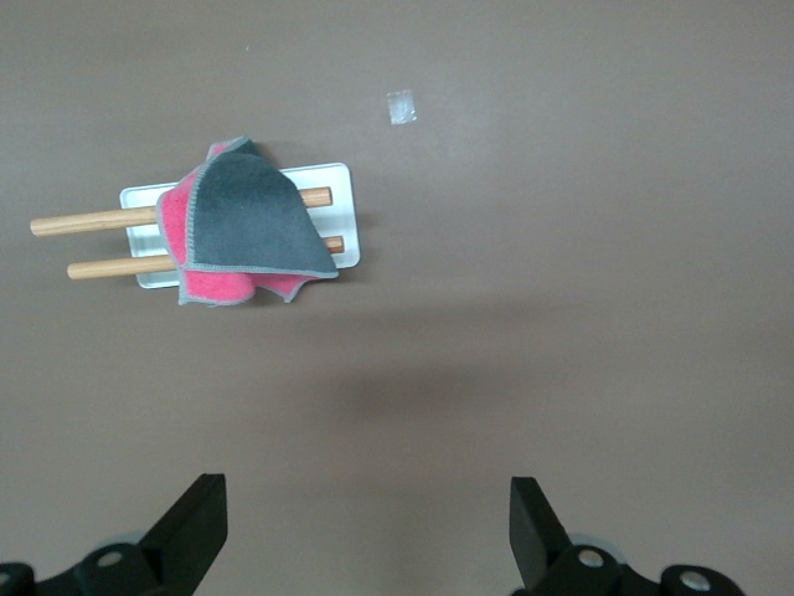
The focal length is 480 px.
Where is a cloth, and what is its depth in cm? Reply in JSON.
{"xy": [238, 230], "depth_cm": 36.3}
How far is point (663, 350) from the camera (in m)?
0.516
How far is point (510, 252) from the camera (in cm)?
49.9
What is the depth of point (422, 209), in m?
0.493
